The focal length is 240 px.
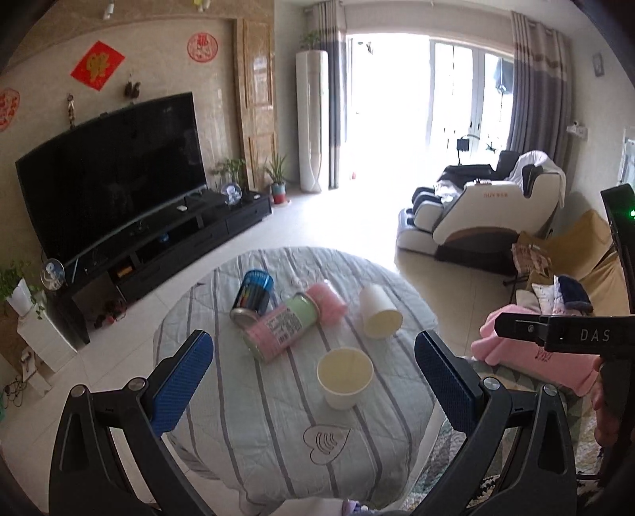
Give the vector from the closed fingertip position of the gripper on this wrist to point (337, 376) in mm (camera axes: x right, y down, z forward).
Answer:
(33, 115, 164)

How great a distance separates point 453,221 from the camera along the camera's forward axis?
1.507 meters

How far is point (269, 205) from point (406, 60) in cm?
251.9

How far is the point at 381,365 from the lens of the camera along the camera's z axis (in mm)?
381

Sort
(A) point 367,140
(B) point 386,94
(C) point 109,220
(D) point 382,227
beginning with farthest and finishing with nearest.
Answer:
(A) point 367,140 > (B) point 386,94 > (D) point 382,227 > (C) point 109,220

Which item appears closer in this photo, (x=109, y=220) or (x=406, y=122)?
(x=109, y=220)

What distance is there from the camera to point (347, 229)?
218.2 cm

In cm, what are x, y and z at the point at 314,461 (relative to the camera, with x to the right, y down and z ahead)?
(0.4, 27.6, 25.3)

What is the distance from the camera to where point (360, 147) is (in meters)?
3.212

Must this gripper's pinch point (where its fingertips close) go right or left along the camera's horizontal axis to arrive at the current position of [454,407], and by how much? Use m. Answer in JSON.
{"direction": "right", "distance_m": 0.054}

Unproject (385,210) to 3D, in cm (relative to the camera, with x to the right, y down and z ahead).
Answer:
(78.8, -54.8, 251.1)

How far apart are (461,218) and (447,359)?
1.736 m

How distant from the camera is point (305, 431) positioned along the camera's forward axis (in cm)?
29.3

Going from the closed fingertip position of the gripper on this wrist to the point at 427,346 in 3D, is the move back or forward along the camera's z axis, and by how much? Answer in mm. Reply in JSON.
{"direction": "back", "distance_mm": 35}

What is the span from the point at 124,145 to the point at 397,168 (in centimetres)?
318.0

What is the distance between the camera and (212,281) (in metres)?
0.560

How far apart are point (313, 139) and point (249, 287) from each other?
8.218 feet

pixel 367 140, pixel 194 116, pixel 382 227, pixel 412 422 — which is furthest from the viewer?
pixel 367 140

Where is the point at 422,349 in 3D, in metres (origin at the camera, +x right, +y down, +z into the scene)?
(0.051, 0.041, 0.100)

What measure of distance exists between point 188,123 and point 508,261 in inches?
107.60

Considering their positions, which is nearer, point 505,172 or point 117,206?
point 117,206

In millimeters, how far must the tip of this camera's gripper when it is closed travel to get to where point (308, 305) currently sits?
301

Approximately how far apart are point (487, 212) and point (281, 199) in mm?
2016

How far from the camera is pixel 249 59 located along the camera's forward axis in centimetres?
166.2

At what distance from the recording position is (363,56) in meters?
2.388

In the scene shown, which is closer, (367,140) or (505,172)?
(505,172)

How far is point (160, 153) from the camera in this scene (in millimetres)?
1412
